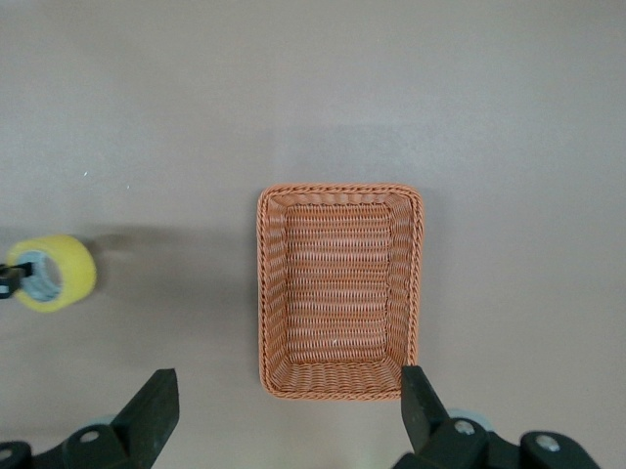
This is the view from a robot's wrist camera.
<question>Grasp planning: width of the basket?
(a) 24.0 centimeters
(b) 54.8 centimeters
(c) 36.3 centimeters
(d) 82.7 centimeters</question>
<answer>(a)</answer>
<question>How far would I have to move to get from the basket at column 339, row 244 to the tape at column 62, row 280 in a straight line?
(a) 27.8 centimeters
(b) 72.7 centimeters
(c) 45.0 centimeters
(d) 17.2 centimeters</question>
<answer>(c)</answer>
